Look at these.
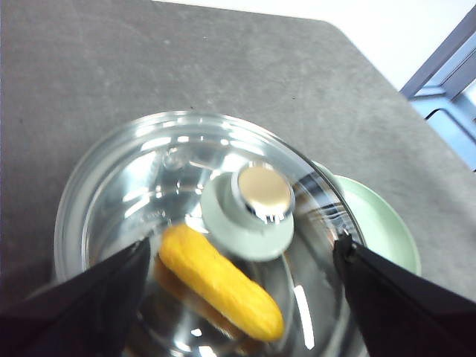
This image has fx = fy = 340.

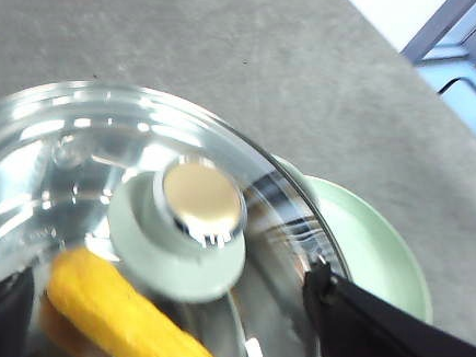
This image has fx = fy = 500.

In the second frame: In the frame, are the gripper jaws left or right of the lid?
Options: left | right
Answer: right
